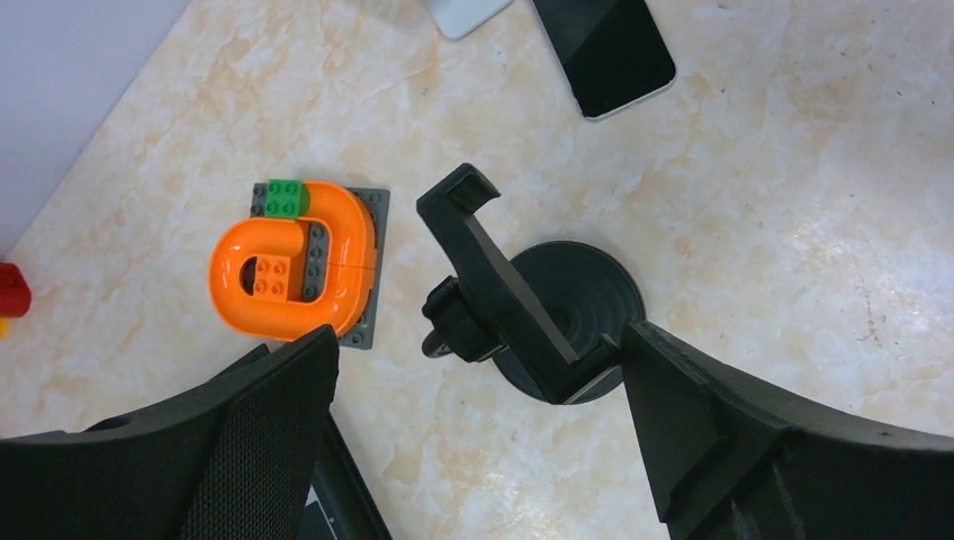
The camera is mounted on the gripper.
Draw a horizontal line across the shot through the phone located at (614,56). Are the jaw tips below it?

Yes.

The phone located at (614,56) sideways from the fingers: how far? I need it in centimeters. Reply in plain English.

Probably 9.2 cm to the right.

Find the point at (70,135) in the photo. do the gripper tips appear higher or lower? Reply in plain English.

In the photo, the gripper tips appear lower than the point at (70,135).

